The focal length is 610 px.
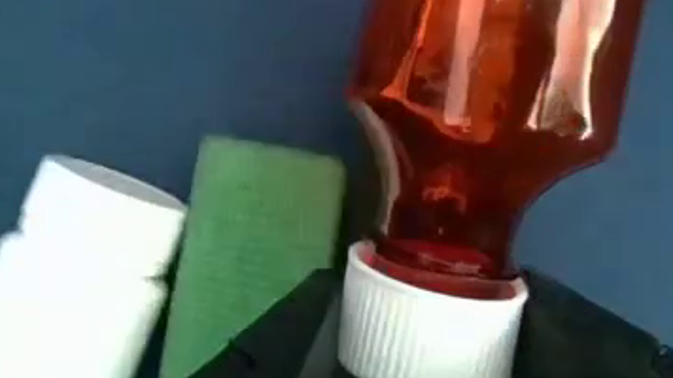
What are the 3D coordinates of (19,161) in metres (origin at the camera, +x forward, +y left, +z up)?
(0.159, 0.080, 0.007)

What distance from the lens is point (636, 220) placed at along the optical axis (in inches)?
6.80

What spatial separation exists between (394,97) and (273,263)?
0.050 meters

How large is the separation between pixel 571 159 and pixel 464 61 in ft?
0.073

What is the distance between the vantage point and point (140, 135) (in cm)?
16.1

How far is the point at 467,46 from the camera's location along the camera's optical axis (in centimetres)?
8.6

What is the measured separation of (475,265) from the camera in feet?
0.306

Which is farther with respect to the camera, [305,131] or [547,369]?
[305,131]

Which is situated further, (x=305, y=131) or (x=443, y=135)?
(x=305, y=131)

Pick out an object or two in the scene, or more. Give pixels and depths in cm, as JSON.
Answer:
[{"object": "green block", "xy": [248, 254], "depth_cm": 12.7}, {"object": "red bottle", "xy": [511, 16], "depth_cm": 8.4}]

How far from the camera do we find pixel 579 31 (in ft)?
0.280

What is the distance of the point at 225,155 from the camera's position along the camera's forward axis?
13.0 cm

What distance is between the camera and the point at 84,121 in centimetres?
16.1

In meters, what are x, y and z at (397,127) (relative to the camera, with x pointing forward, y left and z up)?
(0.091, -0.009, 0.009)

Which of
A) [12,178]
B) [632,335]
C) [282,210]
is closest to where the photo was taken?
[632,335]

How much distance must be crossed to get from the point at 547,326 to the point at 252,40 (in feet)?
0.362

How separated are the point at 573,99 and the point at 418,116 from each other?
0.073 ft

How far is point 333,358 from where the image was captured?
89 millimetres
